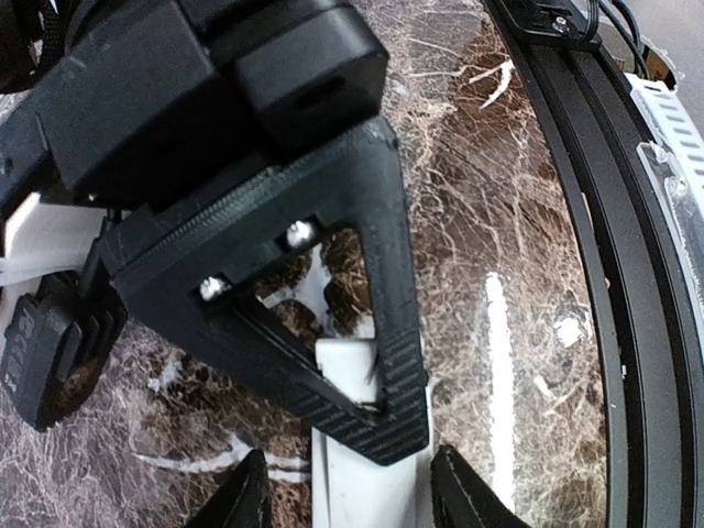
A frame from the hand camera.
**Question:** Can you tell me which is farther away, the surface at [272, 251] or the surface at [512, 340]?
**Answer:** the surface at [512, 340]

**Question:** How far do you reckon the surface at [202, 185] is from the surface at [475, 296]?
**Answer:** 10.7cm

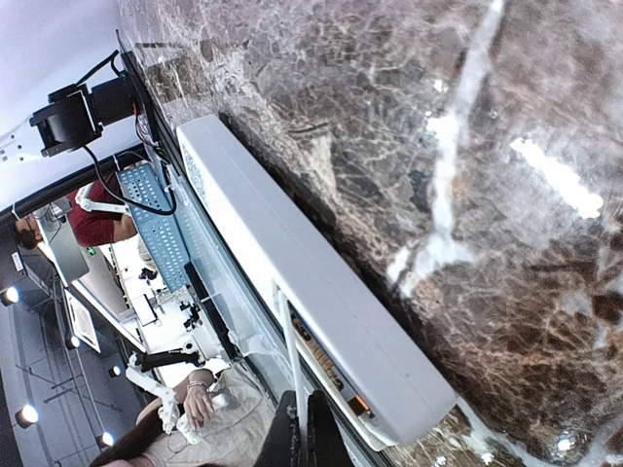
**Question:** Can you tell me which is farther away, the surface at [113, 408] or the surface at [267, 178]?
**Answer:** the surface at [113, 408]

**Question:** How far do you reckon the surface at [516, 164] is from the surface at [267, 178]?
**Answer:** 8.5cm

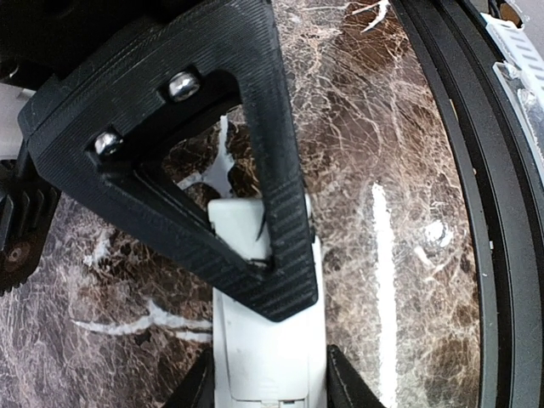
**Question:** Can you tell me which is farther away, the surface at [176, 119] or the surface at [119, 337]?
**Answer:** the surface at [119, 337]

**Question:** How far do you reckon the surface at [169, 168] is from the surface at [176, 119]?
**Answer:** 7.0cm

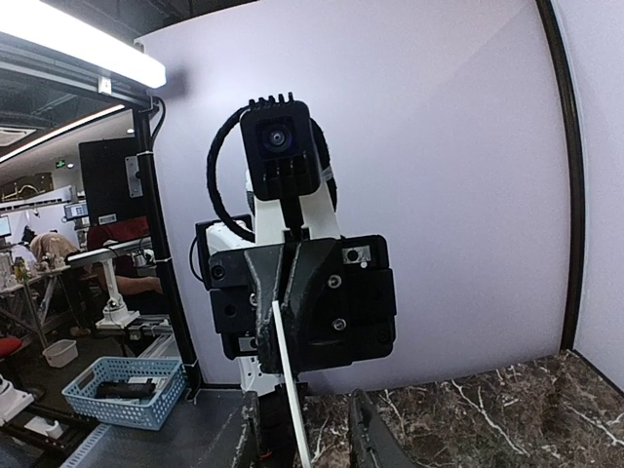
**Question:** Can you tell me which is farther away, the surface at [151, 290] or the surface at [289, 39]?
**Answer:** the surface at [151, 290]

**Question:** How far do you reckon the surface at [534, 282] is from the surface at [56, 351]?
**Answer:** 321.6cm

